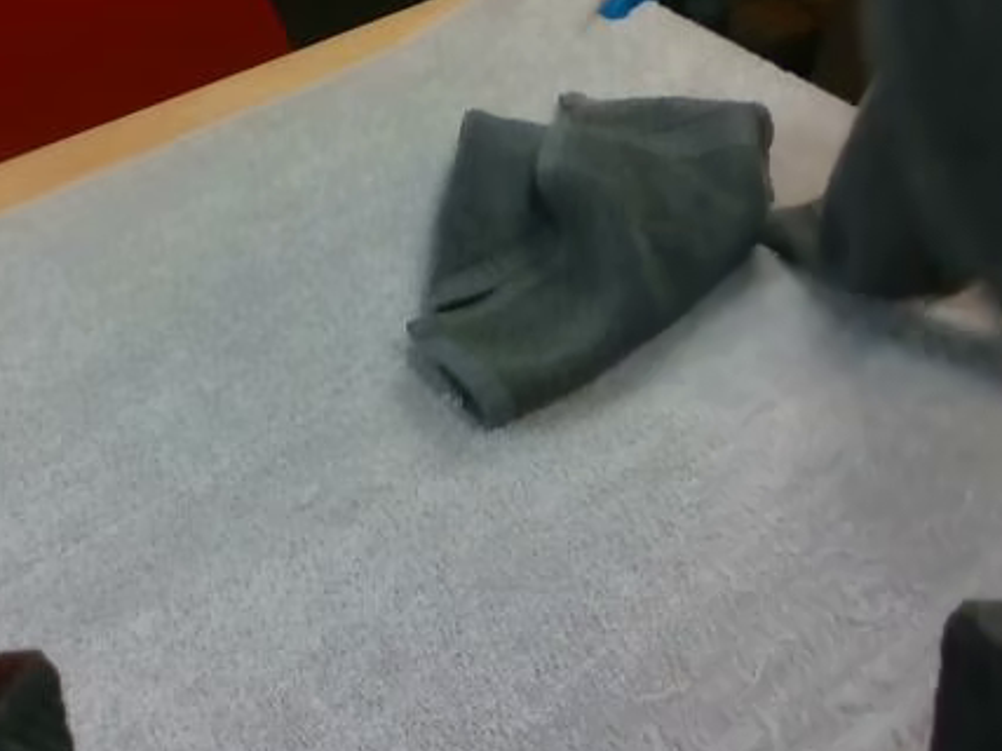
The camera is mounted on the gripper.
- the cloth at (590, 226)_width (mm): 127
